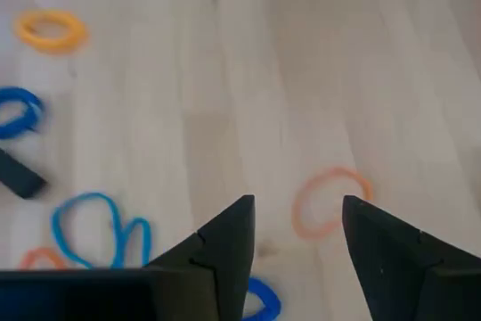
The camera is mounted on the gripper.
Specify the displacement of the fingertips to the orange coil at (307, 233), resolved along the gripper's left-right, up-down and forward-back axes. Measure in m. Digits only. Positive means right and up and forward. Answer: (0.015, -0.081, 0.101)
